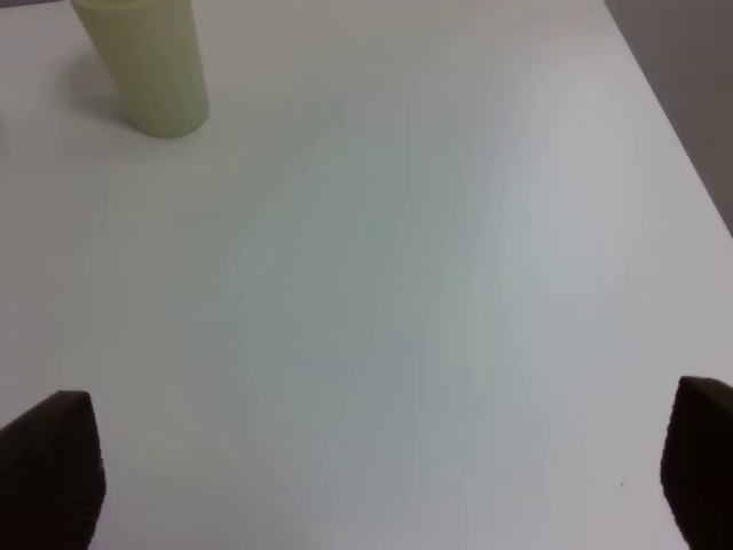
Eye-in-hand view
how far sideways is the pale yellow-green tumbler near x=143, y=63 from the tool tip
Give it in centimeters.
Roughly 13.1 centimeters left.
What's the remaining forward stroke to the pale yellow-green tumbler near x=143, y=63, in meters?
Looks like 0.359 meters.
